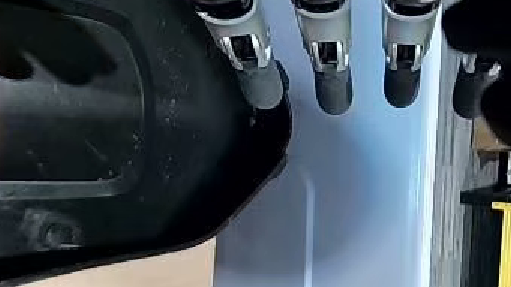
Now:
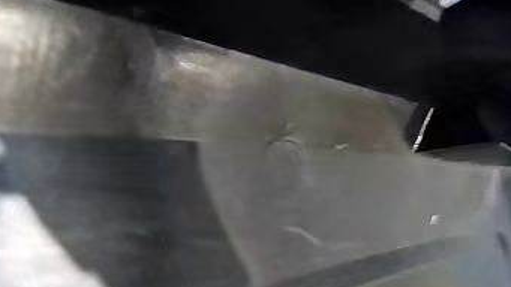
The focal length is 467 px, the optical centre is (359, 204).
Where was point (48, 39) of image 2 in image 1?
out of view
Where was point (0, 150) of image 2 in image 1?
out of view
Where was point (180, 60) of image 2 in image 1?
out of view
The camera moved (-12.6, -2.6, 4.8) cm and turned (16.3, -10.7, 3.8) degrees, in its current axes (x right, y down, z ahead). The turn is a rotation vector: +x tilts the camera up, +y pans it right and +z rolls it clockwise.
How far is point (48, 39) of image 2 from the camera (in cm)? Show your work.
Match in image 1: out of view, so can't triangulate
Depth ≈ 8.5 cm
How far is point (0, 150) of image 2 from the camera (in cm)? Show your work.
Match in image 1: out of view, so can't triangulate
Depth ≈ 8.3 cm
